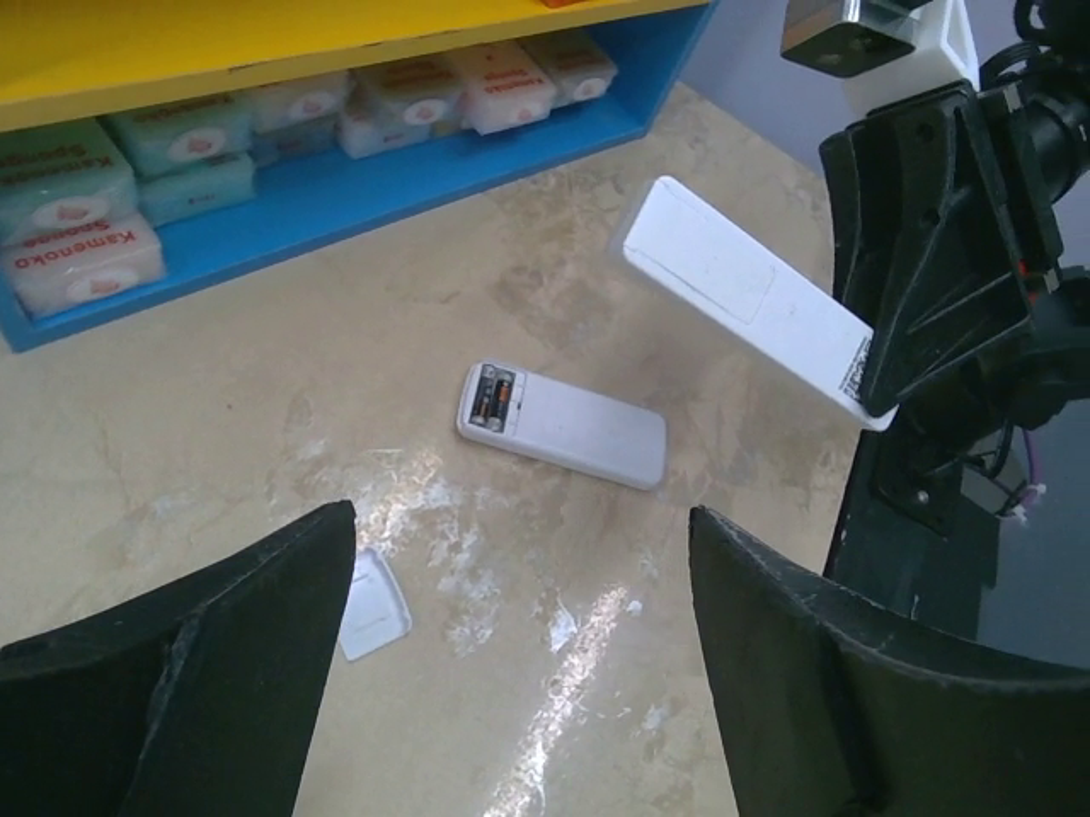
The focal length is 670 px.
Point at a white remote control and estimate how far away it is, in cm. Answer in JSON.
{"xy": [520, 412], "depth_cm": 40.4}
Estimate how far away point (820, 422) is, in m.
0.511
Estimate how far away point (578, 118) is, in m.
0.571
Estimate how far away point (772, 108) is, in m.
0.695
